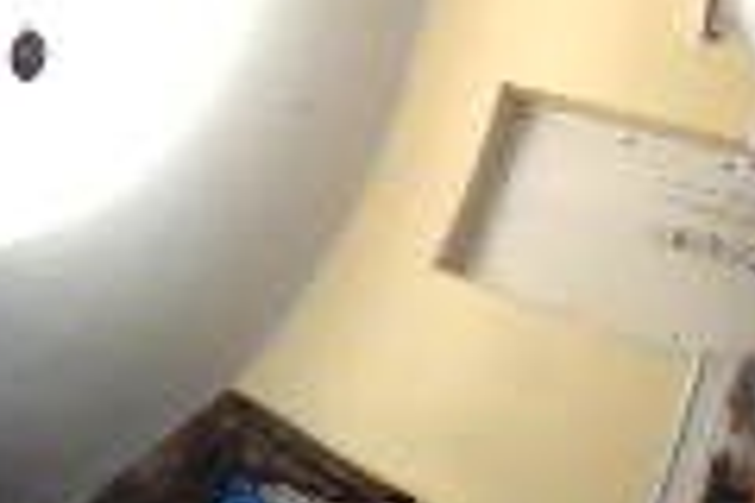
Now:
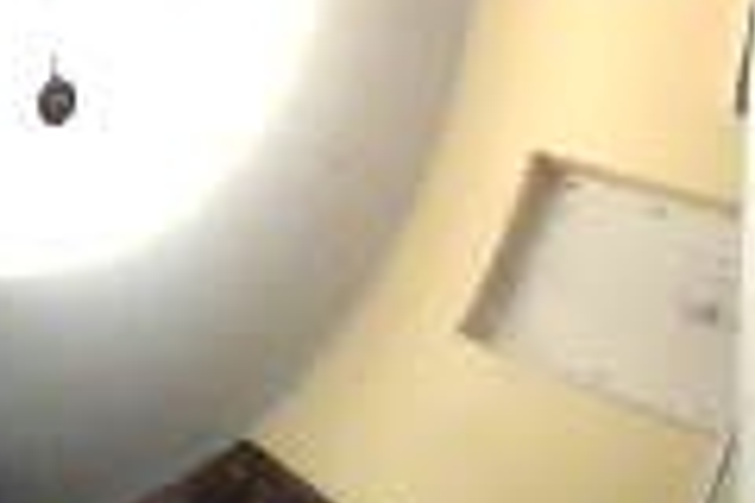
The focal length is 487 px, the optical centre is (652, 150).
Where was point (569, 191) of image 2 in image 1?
[539, 125]
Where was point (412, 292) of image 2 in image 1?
[387, 232]
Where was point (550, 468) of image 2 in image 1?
[533, 395]
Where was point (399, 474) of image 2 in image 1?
[386, 412]
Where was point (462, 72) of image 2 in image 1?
[427, 10]
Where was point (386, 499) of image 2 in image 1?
[374, 437]
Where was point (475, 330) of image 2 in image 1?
[452, 266]
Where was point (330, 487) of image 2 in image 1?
[318, 428]
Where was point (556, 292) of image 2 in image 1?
[530, 224]
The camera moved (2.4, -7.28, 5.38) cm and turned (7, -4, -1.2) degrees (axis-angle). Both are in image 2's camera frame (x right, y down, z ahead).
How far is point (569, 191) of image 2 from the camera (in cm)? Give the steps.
In image 1: (539, 125)
Lens distortion: small
With the camera's turn undone = (539, 125) rotated by (-7, 4, 1.2) degrees = (574, 183)
Parallax in y = 183 - 191 = -8 px, too small to triangulate
Depth ~ 382.4 cm
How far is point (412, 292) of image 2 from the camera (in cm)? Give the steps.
In image 1: (387, 232)
Lens distortion: too large to triangulate
Depth ~ 324.4 cm
